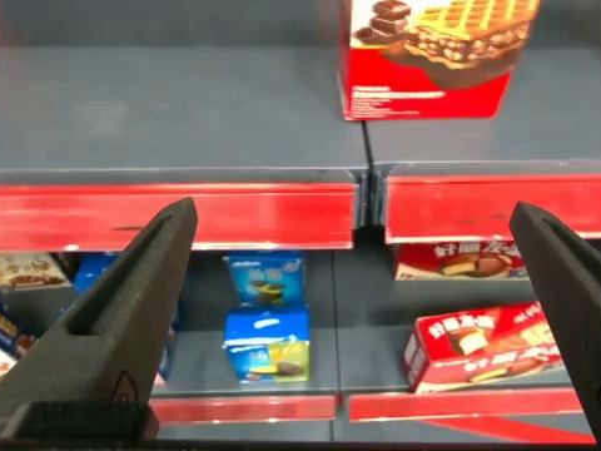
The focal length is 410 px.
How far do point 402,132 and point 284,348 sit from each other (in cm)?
30.3

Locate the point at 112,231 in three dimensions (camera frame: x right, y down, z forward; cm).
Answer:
(-10.8, 0.3, 24.5)

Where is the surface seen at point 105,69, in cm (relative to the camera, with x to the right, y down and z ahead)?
(-13.9, -11.2, 30.5)

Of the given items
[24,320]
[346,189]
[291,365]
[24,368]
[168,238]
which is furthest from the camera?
[24,320]

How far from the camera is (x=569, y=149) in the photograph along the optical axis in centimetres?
23.1

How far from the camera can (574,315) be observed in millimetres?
88

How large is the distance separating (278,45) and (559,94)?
20.5 cm

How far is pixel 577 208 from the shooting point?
0.757 feet

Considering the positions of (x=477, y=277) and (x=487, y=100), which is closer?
(x=487, y=100)

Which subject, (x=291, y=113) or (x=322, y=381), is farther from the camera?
(x=322, y=381)

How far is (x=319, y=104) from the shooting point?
0.269m

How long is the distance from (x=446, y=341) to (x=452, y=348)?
0.035 feet

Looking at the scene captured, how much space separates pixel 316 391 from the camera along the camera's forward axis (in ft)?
1.775

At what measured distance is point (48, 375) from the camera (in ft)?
0.227

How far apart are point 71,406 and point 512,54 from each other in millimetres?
249

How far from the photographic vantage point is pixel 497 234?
0.241 m

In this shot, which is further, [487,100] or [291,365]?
[291,365]

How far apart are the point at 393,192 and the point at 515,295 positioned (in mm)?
476

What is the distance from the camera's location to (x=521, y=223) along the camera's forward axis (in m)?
0.113

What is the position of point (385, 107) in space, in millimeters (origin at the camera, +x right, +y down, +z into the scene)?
(51, -72, 246)

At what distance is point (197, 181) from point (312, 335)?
0.403 m

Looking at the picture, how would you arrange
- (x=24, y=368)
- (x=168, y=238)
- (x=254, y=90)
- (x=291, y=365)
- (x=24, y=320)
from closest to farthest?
1. (x=24, y=368)
2. (x=168, y=238)
3. (x=254, y=90)
4. (x=291, y=365)
5. (x=24, y=320)

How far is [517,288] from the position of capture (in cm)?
60.6
